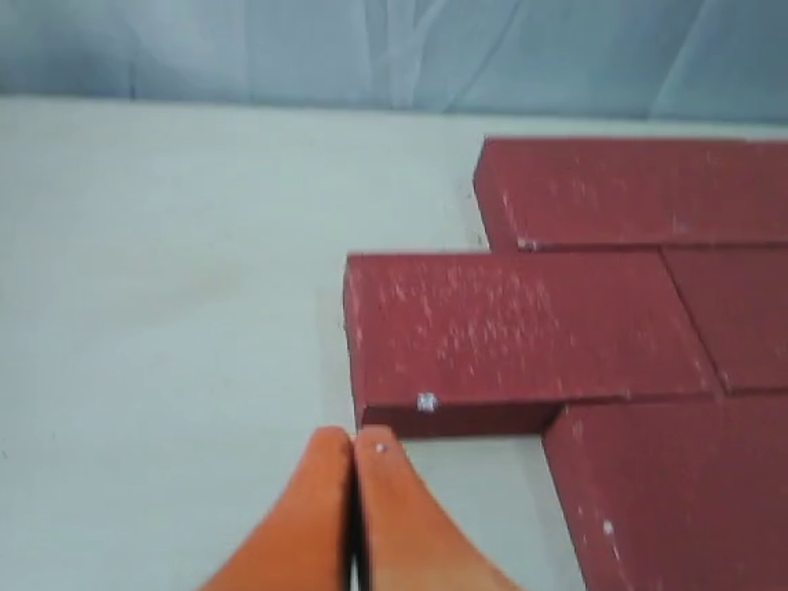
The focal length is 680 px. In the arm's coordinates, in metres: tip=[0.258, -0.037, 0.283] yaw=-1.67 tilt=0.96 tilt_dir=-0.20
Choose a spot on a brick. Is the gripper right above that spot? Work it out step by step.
Brick: pixel (672, 488)
Spot straight below the gripper: below the image
Gap right in the image ≈ 0.229 m
Gap up in the image ≈ 0.091 m
Image right, in the arm's axes = (cos(yaw), sin(yaw)) = (cos(-1.67), sin(-1.67)) = (-0.099, -0.995)
Image up, in the arm's axes = (-sin(yaw), cos(yaw)) = (0.995, -0.099)
Move = gap right * image right + gap up * image up = 0.229 * (-0.099, -0.995) + 0.091 * (0.995, -0.099) = (0.068, -0.237) m
New position = tip + move = (0.258, -0.037) + (0.068, -0.237) = (0.326, -0.274) m
Distance to move = sqrt(0.068^2 + (-0.237)^2) = 0.247 m
Lined up (within 0.02 m)? 0.247 >= 0.02, so no
